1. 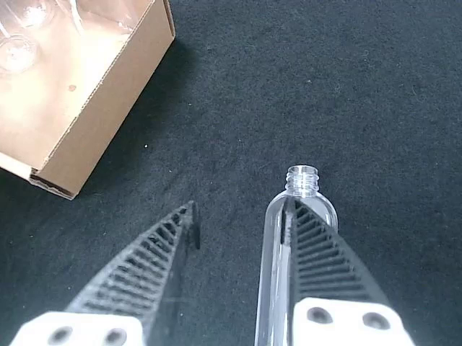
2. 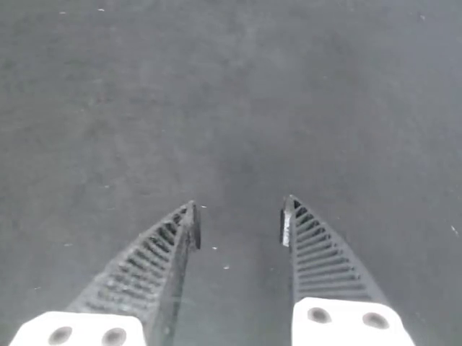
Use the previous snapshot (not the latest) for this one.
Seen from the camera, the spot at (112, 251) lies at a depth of 21.5 cm.
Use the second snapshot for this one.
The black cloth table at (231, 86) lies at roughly 18.3 cm from the camera.
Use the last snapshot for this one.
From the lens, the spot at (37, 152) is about 16.4 cm away.
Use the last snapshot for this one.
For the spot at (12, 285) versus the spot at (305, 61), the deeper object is the spot at (305, 61).
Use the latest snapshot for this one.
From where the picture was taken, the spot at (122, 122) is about 17.2 cm away.
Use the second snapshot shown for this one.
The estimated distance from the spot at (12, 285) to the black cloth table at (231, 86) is 14.8 cm.
